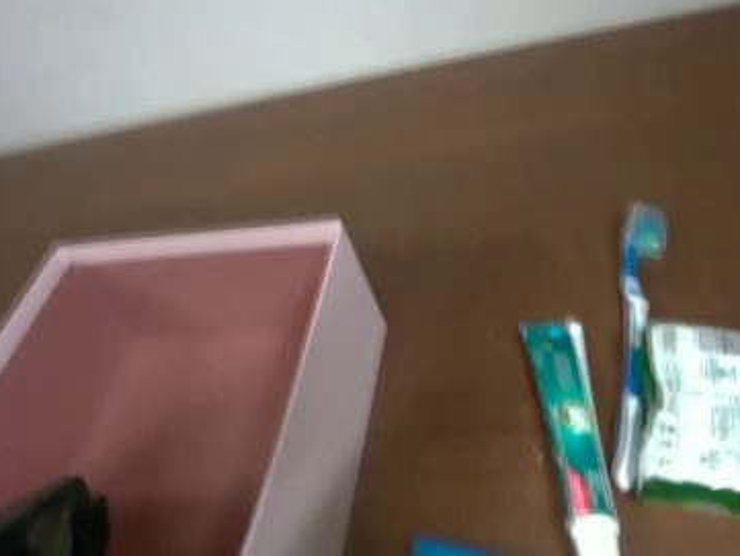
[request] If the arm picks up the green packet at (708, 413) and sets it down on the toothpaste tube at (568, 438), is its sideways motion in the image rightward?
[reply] no
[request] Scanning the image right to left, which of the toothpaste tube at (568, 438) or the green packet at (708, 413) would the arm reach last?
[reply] the toothpaste tube
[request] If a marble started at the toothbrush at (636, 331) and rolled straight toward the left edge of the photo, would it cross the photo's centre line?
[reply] yes
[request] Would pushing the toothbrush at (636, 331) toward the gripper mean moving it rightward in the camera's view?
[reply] no
